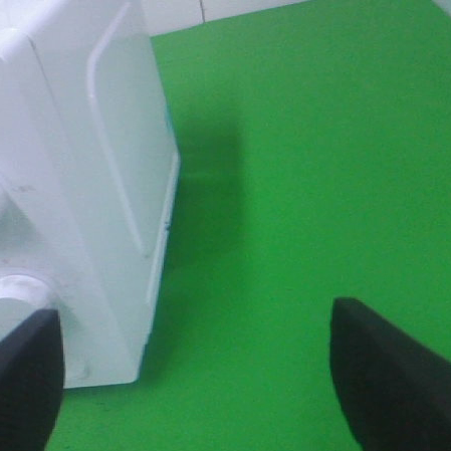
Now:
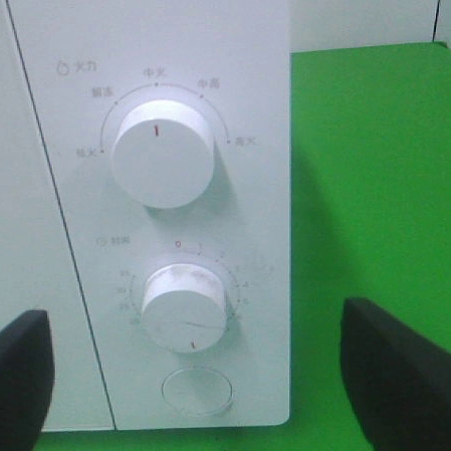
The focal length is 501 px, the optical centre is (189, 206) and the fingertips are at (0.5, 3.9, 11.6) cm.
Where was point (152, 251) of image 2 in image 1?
out of view
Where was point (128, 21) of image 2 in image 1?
out of view
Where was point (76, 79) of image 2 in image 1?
out of view
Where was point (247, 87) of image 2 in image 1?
[13, 153]
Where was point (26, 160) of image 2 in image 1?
out of view
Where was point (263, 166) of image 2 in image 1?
[46, 204]
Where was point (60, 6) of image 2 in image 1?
out of view
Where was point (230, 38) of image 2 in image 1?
out of view
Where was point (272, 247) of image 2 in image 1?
[75, 259]
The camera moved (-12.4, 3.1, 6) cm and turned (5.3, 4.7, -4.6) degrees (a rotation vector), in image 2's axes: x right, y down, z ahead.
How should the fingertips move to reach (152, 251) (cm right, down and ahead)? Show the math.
Match in image 1: out of view, so can't triangulate
Depth by eye ≈ 21.2 cm
Right of the camera = (x - centre x) * depth / focal length = (152 - 189) * 21.2 / 501 = -1.6 cm
Down from the camera = (y - centre y) * depth / focal length = (251 - 206) * 21.2 / 501 = 1.9 cm
From the fingertips = (right, down, depth) - fingertips = (-1.6, 1.9, 21.2) - (0.5, 3.9, 11.6) = (-2.1, -2.0, 9.6) cm
Would the fingertips close on that exact spot? no
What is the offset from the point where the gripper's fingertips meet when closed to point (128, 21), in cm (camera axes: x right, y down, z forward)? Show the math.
Match in image 1: out of view, so can't triangulate
Depth by eye ≈ 16.8 cm
Right of the camera = (x - centre x) * depth / focal length = (128 - 189) * 16.8 / 501 = -2.0 cm
Down from the camera = (y - centre y) * depth / focal length = (21 - 206) * 16.8 / 501 = -6.2 cm
From the fingertips = (right, down, depth) - fingertips = (-2.0, -6.2, 16.8) - (0.5, 3.9, 11.6) = (-2.5, -10.1, 5.2) cm
Would the fingertips close on that exact spot? no
